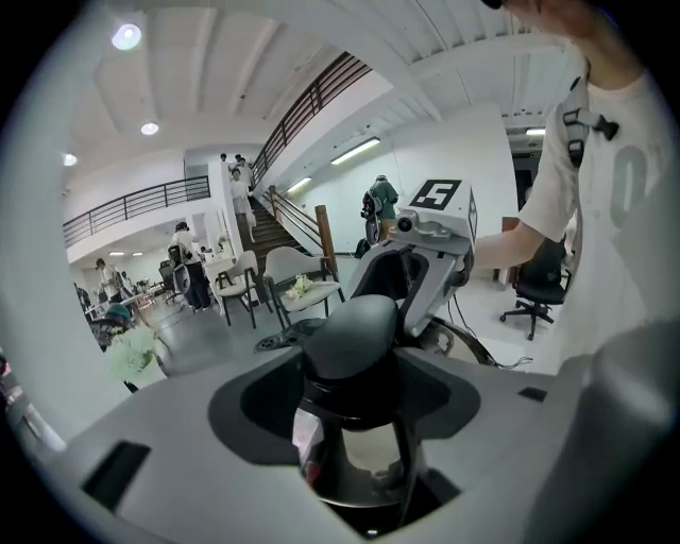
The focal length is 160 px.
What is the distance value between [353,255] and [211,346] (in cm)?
354.1

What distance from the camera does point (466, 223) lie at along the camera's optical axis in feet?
0.424

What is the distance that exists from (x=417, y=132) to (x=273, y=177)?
347.8 cm

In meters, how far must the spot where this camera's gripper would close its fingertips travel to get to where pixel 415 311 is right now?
0.056

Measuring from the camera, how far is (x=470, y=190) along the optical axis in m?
0.135

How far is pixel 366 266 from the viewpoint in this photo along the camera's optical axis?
7.35 inches

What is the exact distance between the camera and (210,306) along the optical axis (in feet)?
7.736

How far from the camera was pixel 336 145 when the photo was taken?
2814 millimetres

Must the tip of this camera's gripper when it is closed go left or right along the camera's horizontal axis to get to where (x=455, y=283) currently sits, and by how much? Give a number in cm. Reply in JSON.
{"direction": "right", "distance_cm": 12.1}

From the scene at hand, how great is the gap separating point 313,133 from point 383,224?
1.974 metres

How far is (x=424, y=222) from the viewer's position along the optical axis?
6.66 inches

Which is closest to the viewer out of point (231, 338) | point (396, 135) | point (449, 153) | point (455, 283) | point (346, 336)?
point (346, 336)

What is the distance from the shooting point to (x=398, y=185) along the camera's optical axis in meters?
2.828

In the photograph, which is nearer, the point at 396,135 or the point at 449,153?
the point at 449,153

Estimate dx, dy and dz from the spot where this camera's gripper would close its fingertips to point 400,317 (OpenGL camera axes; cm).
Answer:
(3.7, 1.5, -1.4)

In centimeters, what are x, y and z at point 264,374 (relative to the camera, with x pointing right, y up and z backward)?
(-3.4, -4.5, -5.8)

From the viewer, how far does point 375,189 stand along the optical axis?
2306mm

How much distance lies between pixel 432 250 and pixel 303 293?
1015mm

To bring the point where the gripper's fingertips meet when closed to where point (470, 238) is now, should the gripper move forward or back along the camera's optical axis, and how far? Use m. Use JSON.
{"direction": "forward", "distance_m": 0.030}

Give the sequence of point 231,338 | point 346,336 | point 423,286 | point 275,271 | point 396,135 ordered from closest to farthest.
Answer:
point 346,336 < point 423,286 < point 275,271 < point 231,338 < point 396,135

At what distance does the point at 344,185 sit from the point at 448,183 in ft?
13.431

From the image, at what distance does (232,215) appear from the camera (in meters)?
1.833

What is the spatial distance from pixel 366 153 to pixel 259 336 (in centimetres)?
382.0

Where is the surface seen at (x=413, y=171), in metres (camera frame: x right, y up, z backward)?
(1.268, 1.801, -2.533)

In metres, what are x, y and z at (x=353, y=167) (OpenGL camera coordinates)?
(0.214, 2.408, -3.385)

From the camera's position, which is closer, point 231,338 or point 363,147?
point 231,338
